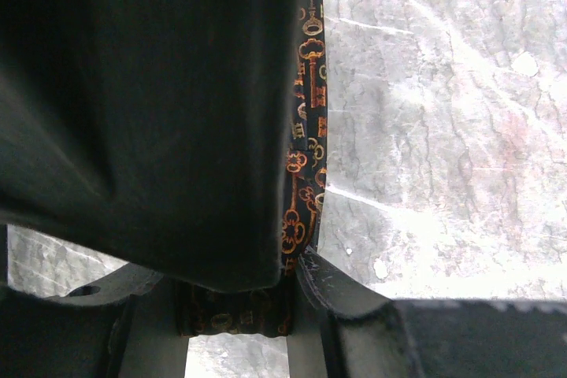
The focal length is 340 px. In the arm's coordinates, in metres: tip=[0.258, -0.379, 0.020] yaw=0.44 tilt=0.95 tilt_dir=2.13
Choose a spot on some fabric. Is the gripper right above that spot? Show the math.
Fabric: at (253, 311)
Spot straight below the gripper: (241, 230)
Gap right in the picture ≈ 0.010 m
Gap up in the picture ≈ -0.025 m
Picture right, in the arm's axes = (cos(yaw), sin(yaw)) = (cos(0.44), sin(0.44)) = (0.905, 0.426)
Picture up, in the arm's axes = (-sin(yaw), cos(yaw)) = (-0.426, 0.905)
Move = gap right × picture right + gap up × picture up = 0.010 × (0.905, 0.426) + (-0.025) × (-0.426, 0.905) = (0.020, -0.018) m
Goal = tip + move = (0.258, -0.379) + (0.020, -0.018) = (0.278, -0.397) m
Length of the move = √(0.020² + (-0.018)²) = 0.027 m
Lined up (within 0.02 m)? 0.027 ≥ 0.02, so no
